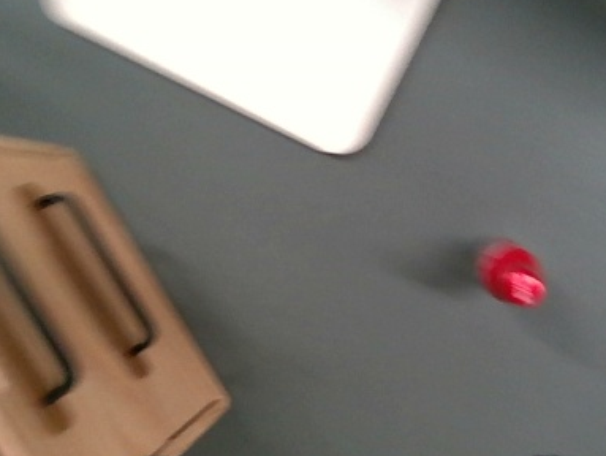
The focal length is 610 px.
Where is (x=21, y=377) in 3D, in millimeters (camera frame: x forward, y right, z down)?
(432, -188, 102)

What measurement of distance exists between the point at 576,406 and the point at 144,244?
516mm

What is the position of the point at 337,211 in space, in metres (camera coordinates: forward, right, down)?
(0.671, 0.039, -0.018)

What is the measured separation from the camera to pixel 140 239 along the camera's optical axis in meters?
0.721

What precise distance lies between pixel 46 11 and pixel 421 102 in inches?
16.88

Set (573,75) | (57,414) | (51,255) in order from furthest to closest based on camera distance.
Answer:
(573,75) → (51,255) → (57,414)

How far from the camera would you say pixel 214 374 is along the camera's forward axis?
28.05 inches

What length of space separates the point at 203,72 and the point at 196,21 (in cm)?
5.4

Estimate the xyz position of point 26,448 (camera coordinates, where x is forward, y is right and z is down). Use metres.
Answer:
(0.399, -0.172, 0.139)

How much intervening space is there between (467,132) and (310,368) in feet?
1.026

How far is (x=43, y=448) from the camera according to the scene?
411mm

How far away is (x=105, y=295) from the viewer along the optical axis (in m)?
0.603

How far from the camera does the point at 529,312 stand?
63.4 centimetres

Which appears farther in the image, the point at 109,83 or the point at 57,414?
the point at 109,83

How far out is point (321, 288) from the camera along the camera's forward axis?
26.78 inches

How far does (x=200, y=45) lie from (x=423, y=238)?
0.320 metres

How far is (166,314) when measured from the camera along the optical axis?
697 mm

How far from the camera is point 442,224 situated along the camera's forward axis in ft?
2.127

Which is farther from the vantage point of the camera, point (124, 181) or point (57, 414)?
point (124, 181)

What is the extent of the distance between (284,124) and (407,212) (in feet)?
0.541

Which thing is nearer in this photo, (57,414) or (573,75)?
(57,414)

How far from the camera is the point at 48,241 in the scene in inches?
22.59

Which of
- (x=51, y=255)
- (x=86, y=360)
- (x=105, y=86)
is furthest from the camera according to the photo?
(x=105, y=86)
